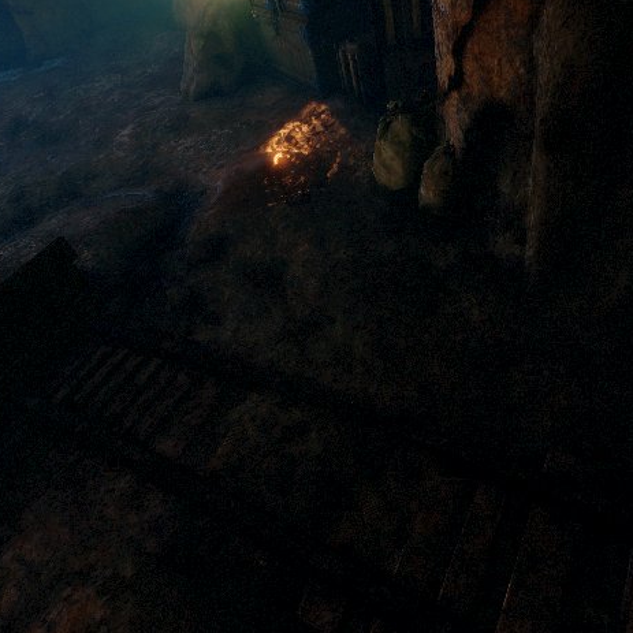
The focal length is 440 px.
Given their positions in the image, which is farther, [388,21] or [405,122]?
[388,21]

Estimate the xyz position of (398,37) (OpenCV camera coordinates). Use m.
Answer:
(0.86, -2.92, 4.53)

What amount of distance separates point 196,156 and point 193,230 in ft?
6.38

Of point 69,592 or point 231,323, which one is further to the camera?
point 231,323

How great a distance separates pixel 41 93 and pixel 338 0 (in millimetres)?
8495

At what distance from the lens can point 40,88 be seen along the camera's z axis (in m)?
11.1

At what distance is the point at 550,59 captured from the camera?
185 centimetres

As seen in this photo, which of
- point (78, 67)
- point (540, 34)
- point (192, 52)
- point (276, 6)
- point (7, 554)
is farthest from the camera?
point (78, 67)

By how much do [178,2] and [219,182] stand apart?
9100mm

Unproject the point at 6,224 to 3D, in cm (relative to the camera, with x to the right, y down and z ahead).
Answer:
(-391, -116, 566)

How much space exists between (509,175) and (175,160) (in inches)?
180

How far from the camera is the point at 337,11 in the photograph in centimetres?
543

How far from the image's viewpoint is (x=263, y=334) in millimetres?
3103

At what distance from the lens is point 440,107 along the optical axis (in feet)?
11.1

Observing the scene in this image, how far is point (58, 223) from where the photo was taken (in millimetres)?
5155

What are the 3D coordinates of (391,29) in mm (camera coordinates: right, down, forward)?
(773, -2941, 4441)

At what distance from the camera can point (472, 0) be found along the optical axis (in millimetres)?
2260

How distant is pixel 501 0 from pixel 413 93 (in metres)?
2.74

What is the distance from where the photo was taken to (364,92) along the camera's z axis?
526cm

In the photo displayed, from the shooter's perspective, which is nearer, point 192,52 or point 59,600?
point 59,600

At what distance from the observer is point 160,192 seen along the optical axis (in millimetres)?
5343

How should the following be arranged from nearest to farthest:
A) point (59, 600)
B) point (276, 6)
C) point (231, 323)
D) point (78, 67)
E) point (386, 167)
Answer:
point (59, 600)
point (231, 323)
point (386, 167)
point (276, 6)
point (78, 67)

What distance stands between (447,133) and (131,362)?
9.55 feet
